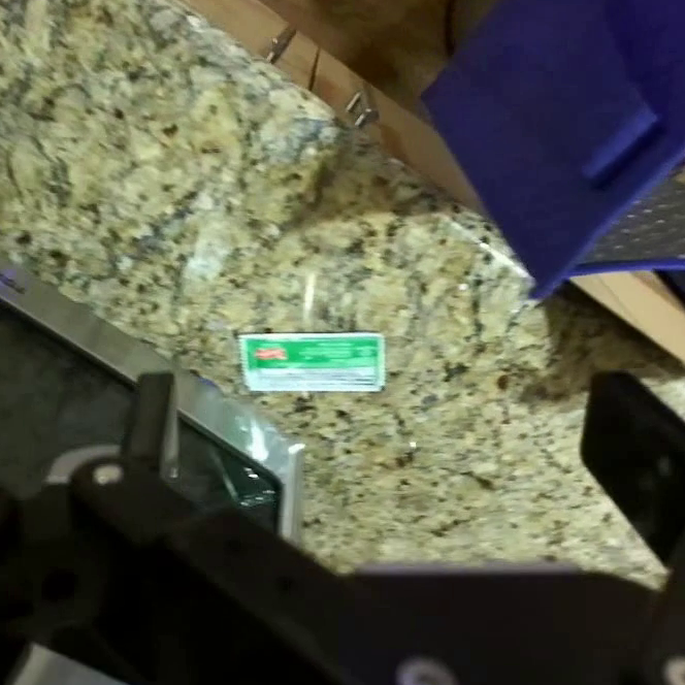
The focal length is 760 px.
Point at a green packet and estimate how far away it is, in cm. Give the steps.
Pixel: (296, 361)
Opposite edges: (241, 362), (384, 362)
Apparent size = 384 - 241 = 143 px
True size ≈ 9.4 cm
Distance from the camera = focal length * true size / apparent size = 760 * 9.4 / 143 = 50.0 cm
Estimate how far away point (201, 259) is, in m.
0.488
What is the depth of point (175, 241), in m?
0.485
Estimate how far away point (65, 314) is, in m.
0.471
